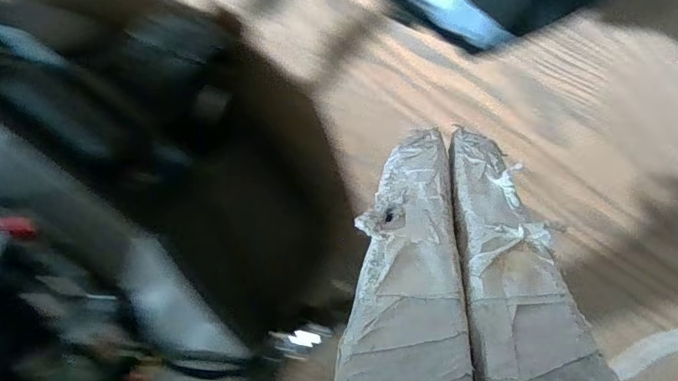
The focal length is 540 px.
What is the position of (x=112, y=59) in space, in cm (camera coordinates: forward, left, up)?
(47.9, 19.0, 11.1)

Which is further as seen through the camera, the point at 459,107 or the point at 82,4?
the point at 82,4

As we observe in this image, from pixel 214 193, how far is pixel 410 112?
199 millimetres

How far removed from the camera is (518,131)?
1.593 ft

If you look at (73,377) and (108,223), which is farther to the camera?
(73,377)

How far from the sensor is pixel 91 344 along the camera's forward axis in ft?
1.782

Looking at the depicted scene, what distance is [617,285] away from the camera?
53.9 centimetres

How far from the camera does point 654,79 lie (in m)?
0.399

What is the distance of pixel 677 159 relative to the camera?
0.427m

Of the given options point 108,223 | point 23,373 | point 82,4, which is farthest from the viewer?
point 82,4

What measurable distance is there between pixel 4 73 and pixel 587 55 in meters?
0.440

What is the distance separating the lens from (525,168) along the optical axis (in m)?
0.508

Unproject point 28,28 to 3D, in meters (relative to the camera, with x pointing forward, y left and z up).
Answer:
(0.464, 0.250, 0.133)

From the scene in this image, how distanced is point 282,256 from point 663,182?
36.9 centimetres

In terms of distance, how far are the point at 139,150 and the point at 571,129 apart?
1.186 feet

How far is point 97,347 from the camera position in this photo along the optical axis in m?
0.547

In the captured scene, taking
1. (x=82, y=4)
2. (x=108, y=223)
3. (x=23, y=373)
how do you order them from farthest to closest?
(x=82, y=4) → (x=23, y=373) → (x=108, y=223)

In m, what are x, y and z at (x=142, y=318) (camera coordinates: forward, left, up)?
(0.483, 0.165, -0.110)

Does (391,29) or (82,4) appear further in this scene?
(82,4)

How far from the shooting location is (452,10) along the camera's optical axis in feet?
0.966

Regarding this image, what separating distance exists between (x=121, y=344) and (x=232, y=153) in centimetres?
20.8

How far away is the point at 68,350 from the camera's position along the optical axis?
0.546 m

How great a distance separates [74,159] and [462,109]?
0.322 meters
